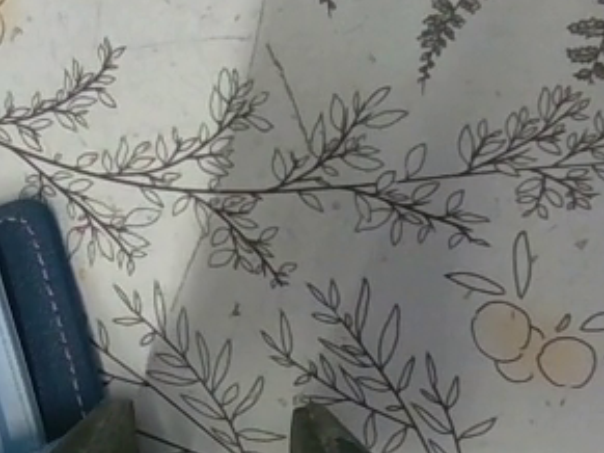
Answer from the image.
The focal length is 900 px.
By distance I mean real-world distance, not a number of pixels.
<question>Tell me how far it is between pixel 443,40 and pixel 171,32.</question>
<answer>4.3 cm</answer>
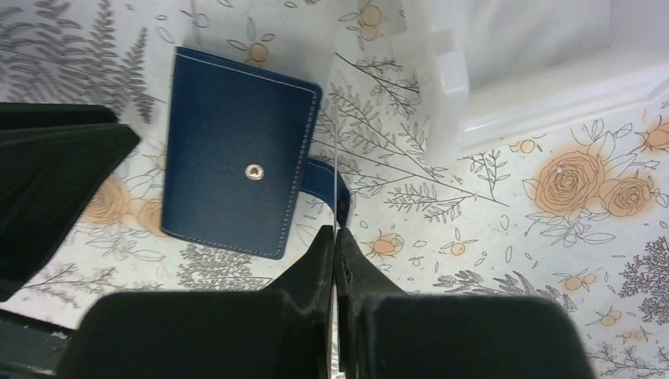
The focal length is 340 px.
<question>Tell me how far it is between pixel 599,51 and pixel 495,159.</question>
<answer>7.5 cm</answer>
